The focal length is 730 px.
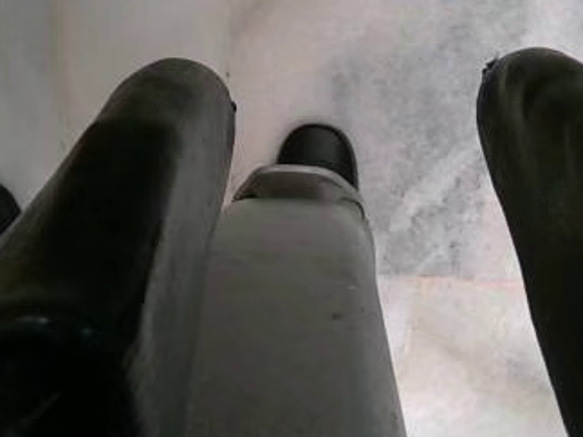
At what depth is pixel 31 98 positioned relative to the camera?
63.8 cm

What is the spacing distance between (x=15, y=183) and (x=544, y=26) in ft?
1.575

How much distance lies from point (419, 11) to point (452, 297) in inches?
9.87

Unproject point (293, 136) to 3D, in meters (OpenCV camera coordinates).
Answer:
(0.002, -0.071, 0.620)

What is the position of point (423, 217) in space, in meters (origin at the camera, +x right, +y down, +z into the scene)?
(0.115, -0.002, 0.631)

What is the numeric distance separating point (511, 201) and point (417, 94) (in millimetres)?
536

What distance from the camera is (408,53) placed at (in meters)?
0.605

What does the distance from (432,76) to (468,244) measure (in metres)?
0.150

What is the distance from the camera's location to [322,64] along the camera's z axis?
2.012ft

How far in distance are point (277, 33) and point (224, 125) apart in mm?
530

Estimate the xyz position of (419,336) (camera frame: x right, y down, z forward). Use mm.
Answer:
(115, 104, 654)

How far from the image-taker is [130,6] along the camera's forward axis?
61.8 cm

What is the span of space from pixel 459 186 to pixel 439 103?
0.074 meters

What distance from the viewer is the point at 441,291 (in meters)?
0.644

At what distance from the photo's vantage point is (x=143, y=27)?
62.0 cm

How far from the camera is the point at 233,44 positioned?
2.024 ft

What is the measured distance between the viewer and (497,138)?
0.095 meters

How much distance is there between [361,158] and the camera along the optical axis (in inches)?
24.63
